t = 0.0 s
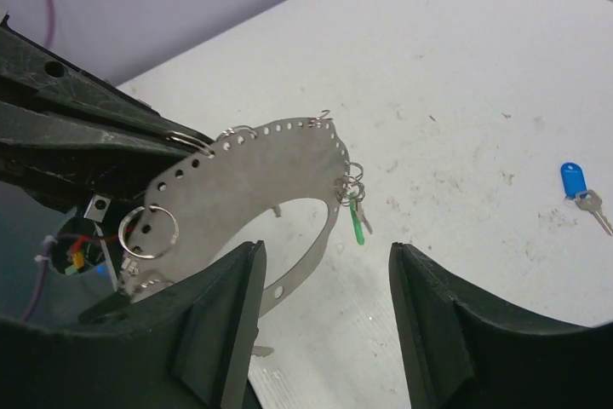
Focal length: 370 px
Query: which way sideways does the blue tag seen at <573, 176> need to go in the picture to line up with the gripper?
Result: left
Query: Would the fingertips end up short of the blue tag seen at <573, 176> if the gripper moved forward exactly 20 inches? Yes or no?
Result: no
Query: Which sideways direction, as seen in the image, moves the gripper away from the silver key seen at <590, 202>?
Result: left
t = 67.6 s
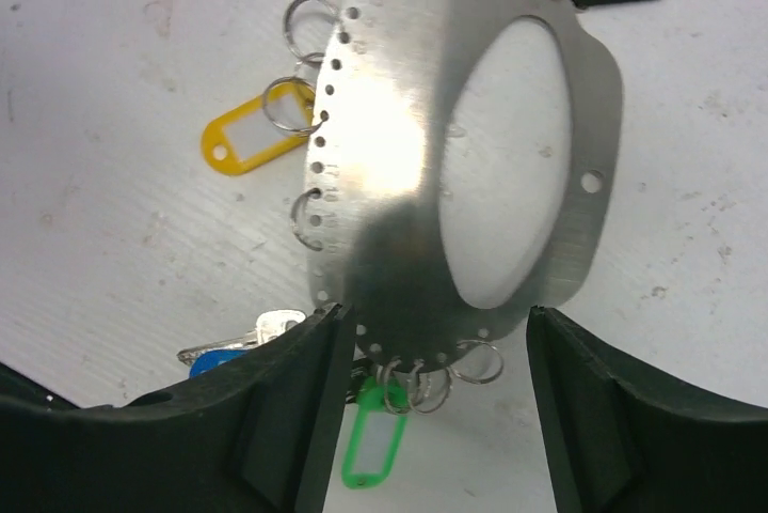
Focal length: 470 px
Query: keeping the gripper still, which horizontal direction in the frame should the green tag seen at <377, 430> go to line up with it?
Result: right
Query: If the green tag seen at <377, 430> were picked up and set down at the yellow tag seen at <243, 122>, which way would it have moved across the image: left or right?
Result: left
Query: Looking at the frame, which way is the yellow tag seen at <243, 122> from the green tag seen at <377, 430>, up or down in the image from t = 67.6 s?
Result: up
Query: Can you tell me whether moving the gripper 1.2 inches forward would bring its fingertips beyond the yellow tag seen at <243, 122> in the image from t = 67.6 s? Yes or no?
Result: no
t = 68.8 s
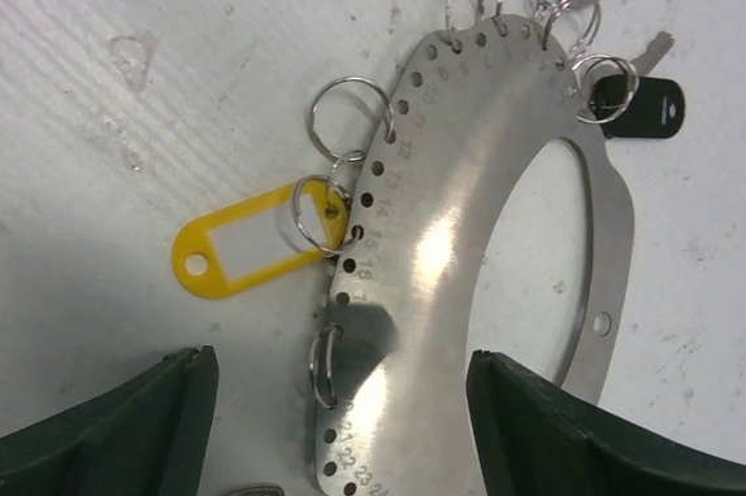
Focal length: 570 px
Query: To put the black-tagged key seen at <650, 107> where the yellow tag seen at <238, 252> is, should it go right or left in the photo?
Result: left
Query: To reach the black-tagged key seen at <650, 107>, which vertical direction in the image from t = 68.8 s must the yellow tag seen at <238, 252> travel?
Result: up
